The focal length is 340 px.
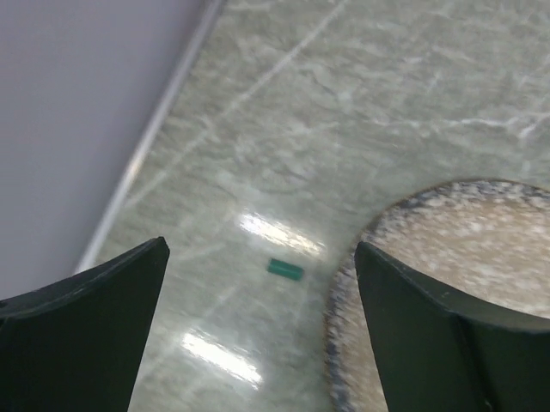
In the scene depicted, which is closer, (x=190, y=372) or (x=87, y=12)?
(x=87, y=12)

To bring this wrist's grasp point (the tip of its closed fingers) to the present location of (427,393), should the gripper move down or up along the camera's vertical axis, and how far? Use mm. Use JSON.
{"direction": "down", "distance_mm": 27}

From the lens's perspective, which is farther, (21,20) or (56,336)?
(21,20)

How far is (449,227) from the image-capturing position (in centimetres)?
28.9

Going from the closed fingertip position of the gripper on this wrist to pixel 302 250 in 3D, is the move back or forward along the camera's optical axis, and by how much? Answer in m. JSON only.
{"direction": "forward", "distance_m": 0.154}

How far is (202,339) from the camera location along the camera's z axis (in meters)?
0.296

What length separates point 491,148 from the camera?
1.013ft

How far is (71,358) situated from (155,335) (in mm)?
238

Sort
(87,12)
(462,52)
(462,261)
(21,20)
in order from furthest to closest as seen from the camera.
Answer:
(462,52) → (462,261) → (87,12) → (21,20)

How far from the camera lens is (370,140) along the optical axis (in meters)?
0.317

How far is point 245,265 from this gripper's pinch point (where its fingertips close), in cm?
16.0

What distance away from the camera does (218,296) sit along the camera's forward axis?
301 mm

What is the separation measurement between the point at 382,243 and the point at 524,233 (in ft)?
0.400

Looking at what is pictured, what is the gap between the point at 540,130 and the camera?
309 millimetres

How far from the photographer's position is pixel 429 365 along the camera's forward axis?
0.078 m

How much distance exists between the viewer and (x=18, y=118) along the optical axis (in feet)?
0.735

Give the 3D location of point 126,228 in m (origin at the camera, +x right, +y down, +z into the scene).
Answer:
(-0.139, 0.019, 0.317)

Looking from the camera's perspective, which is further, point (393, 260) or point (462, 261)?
point (462, 261)

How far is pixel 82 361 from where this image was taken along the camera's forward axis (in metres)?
0.086

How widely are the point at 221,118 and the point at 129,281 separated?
9.64 inches

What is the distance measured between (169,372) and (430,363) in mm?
273

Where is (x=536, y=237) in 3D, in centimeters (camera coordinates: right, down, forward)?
(22.4, 2.5, 28.4)

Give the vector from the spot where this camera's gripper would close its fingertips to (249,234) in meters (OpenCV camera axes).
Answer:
(-0.016, 0.007, 0.160)

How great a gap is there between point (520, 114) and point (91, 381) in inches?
15.08

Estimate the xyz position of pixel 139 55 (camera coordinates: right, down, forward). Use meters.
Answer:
(-0.126, -0.144, 0.313)

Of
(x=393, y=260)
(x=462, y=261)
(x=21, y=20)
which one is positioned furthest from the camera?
(x=462, y=261)

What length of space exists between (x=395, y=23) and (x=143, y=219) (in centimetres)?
31.6
